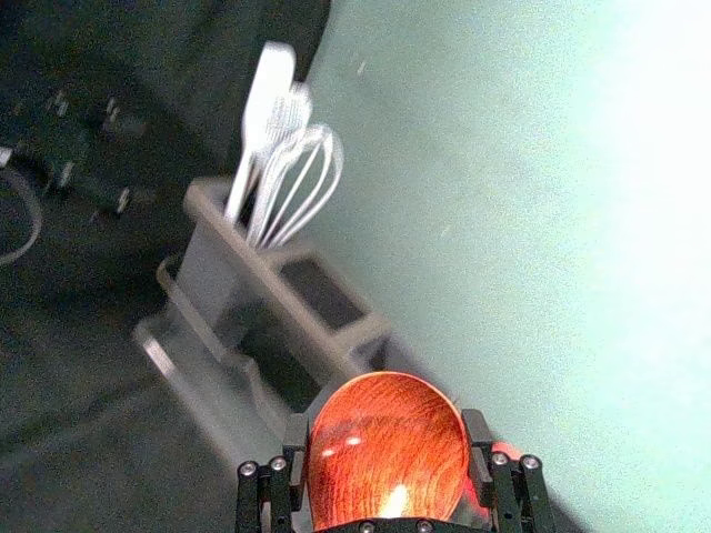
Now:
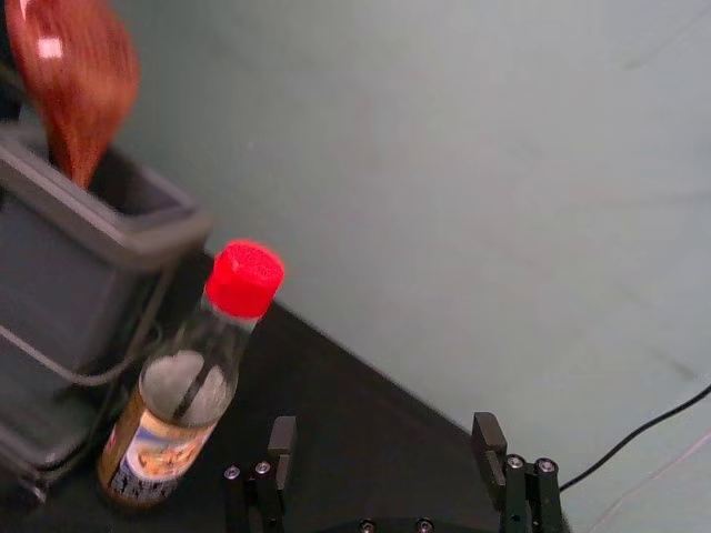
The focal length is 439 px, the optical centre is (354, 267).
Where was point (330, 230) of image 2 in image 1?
[510, 321]
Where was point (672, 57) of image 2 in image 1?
out of view
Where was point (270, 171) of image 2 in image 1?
[459, 258]
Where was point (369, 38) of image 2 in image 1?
[579, 149]
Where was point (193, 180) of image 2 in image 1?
[387, 255]
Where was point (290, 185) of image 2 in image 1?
[476, 274]
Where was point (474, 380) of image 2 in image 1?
[654, 511]
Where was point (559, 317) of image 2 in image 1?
out of view
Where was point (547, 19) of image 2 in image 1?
out of view
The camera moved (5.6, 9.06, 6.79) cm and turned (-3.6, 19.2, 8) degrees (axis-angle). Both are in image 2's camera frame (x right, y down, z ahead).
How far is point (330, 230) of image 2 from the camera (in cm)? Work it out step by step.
In image 1: (510, 321)
Lens distortion: small
Corrected for the turn = (510, 321) rotated by (3.6, -19.2, -8) degrees = (360, 280)
Disparity in y = 280 - 230 = 50 px
Pixels from centre = 280 - 267 = 13 px
Depth = (focal length × move down - pixels from centre × move ahead) / disparity = (439 × 9.06 - 13 × 6.79) / 50 = (3977.34 - 88.27) / 50 = 3889.07 / 50 = 77.8 cm
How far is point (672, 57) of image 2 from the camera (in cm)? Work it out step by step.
In image 1: out of view, so can't triangulate
Depth by eye ≈ 58.2 cm
